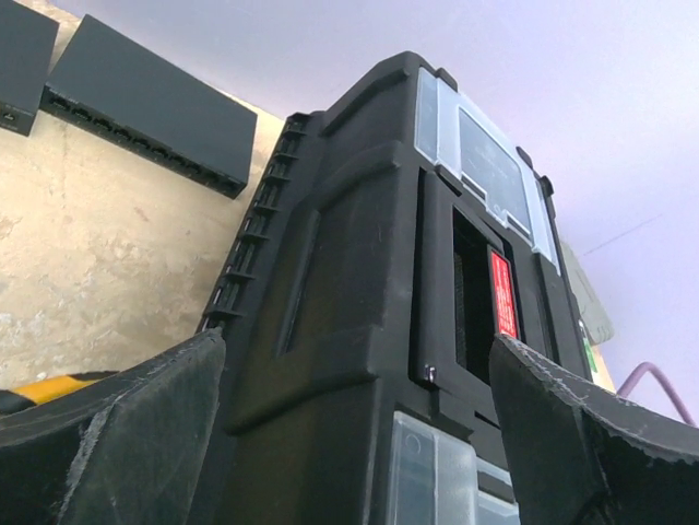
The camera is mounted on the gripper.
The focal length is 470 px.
How far is the spot at (363, 302) from me, looking through this camera? Answer: 171 mm.
How far is the spot at (441, 138) from me, looking through this camera? Answer: 269 mm.
How far is the spot at (108, 341) from me, looking through this camera? Answer: 303 mm.
How far is the spot at (484, 82) from me, looking through this camera? Answer: 537 mm.
How far is the spot at (175, 356) from me, looking through this camera? Answer: 119 mm.
How far is the spot at (363, 120) from me, looking through this camera? Answer: 286 mm.
